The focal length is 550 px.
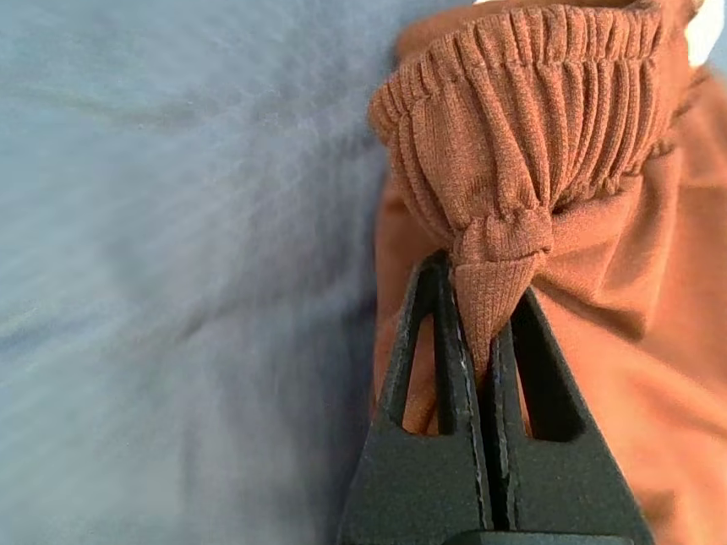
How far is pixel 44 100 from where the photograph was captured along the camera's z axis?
0.567 feet

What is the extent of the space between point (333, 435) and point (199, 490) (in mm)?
50

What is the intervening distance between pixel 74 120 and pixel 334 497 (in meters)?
0.15

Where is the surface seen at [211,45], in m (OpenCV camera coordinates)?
(-0.051, -0.078, 0.197)

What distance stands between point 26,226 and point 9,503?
8.0 centimetres

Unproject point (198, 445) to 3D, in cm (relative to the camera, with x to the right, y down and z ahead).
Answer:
(-5.3, 5.7, 18.4)

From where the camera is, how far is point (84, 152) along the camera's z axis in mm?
178

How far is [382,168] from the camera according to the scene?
0.23m

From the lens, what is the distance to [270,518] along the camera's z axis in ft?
0.63

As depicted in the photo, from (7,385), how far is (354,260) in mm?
119

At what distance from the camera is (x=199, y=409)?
0.613 ft

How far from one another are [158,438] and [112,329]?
0.122 ft

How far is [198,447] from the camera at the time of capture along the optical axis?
18.4cm

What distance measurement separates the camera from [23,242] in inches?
6.73

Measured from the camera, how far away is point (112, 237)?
0.18 metres

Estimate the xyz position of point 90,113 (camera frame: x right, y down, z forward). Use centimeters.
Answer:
(-8.3, -4.9, 17.9)

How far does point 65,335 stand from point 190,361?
0.121ft

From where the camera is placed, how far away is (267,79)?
20.7cm
